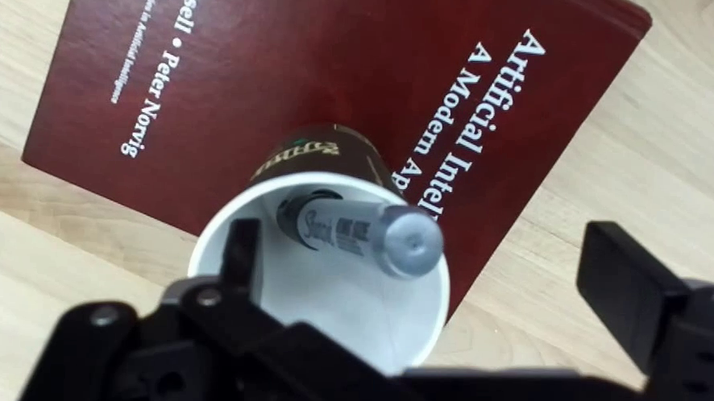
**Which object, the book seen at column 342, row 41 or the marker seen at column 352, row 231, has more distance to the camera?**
the book

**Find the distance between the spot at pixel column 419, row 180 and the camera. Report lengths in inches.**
about 11.9 in

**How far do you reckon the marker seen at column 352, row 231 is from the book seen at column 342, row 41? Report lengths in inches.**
about 4.9 in

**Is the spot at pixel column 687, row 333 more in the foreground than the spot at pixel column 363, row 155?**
yes

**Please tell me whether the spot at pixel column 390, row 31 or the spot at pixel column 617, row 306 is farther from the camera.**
the spot at pixel column 390, row 31

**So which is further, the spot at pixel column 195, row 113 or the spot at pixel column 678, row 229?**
the spot at pixel column 678, row 229

